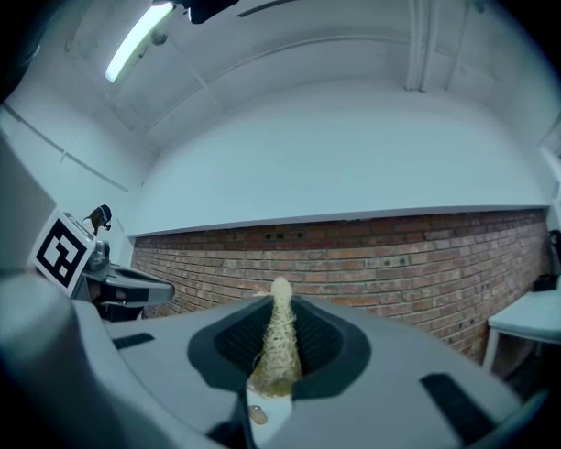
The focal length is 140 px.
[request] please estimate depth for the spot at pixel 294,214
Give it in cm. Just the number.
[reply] 66.7
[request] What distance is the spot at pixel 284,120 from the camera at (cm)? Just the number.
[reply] 97.2
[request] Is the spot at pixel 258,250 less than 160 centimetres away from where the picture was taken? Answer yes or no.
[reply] yes
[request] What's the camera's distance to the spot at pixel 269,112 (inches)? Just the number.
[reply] 43.0
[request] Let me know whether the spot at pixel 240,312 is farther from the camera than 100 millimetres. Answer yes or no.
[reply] no
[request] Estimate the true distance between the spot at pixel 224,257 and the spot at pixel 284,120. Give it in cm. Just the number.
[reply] 113.7
